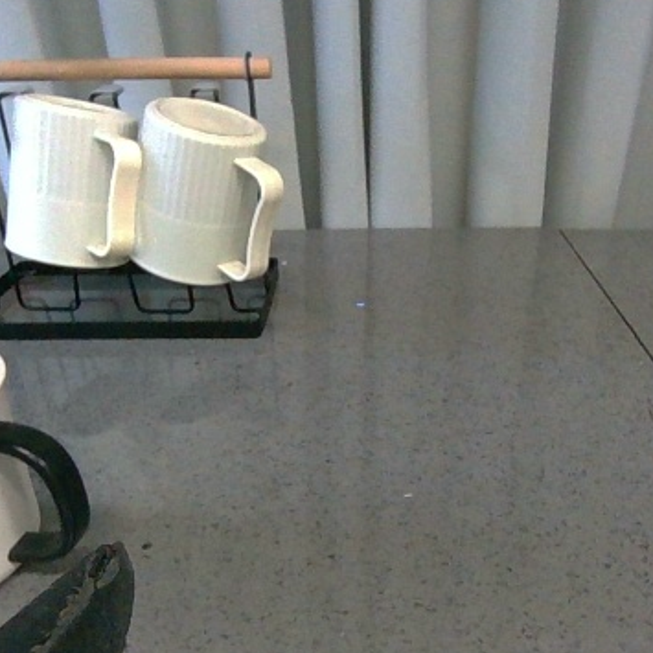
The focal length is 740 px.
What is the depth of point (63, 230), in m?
0.461
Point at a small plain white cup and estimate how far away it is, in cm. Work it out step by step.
Position in the image: (208, 205)
Edges: (204, 283), (215, 103)
Apparent size = sqrt((215 - 204)^2 + (283 - 103)^2) = 180 px
Real size: about 11.3 cm
Depth = focal length * real size / apparent size = 740 * 11.3 / 180 = 46.5 cm
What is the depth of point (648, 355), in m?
0.485
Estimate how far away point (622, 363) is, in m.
0.477
